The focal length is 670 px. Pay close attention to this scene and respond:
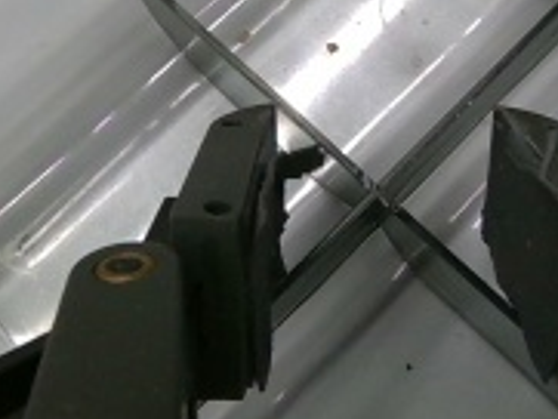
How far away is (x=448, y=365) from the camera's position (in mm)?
112

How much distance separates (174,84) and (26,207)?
0.118 ft

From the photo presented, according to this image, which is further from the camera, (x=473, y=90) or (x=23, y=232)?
(x=23, y=232)

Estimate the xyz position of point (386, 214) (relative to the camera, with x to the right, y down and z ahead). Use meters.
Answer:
(0.016, 0.001, 0.099)

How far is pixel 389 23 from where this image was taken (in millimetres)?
129

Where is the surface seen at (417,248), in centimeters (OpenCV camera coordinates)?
(2.1, 0.6, 10.1)

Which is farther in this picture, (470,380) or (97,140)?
(97,140)

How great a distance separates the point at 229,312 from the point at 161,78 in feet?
0.258

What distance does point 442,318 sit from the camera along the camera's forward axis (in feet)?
0.374

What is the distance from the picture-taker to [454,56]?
0.126 meters

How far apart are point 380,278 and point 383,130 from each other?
2.8cm

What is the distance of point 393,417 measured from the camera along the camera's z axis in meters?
0.111

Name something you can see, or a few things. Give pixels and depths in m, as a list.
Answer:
- divider (245, 87): 0.111 m

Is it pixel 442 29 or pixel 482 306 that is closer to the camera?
pixel 482 306

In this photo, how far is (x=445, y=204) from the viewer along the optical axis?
0.118m

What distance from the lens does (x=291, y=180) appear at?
123mm

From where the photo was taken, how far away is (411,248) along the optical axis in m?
0.104

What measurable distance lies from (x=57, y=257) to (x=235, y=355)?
70mm
